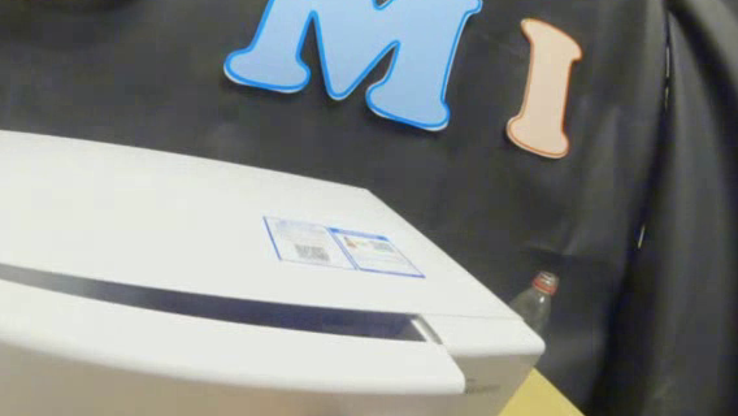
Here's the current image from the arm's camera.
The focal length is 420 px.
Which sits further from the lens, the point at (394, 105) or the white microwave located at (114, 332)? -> The point at (394, 105).
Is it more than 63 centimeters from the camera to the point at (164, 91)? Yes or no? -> No.
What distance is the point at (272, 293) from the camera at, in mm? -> 172 millimeters.
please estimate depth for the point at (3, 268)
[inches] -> 4.6 inches.
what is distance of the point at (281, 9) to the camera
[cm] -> 51.9 centimeters.
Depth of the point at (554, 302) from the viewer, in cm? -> 82.6 centimeters.
